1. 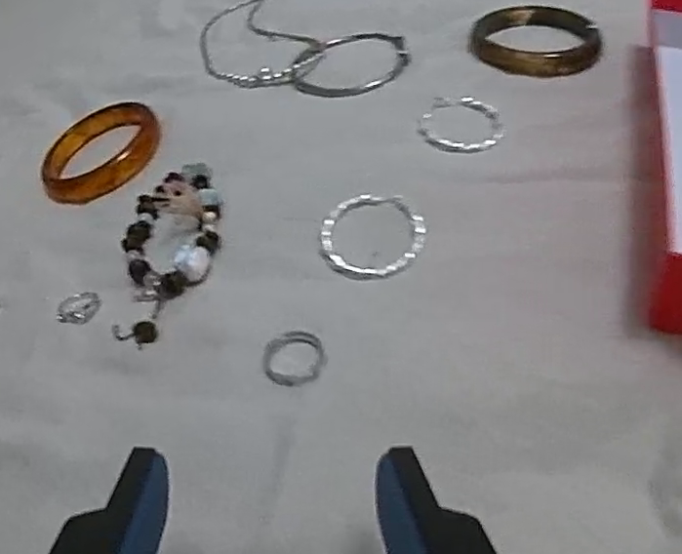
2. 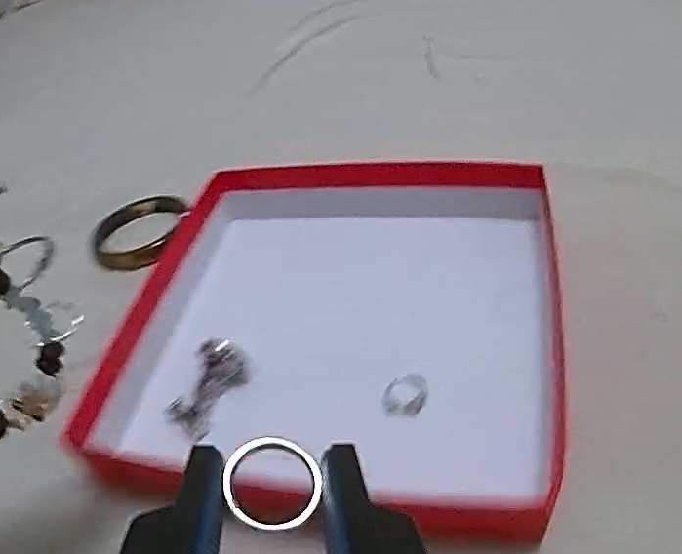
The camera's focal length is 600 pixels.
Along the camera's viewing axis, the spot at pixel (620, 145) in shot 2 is 40.4 centimeters out.
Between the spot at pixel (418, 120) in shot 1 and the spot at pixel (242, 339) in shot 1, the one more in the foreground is the spot at pixel (242, 339) in shot 1.
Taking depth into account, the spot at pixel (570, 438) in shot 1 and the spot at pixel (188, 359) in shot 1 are 13.2 centimeters apart.
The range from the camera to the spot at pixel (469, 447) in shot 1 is 16.8 centimeters.
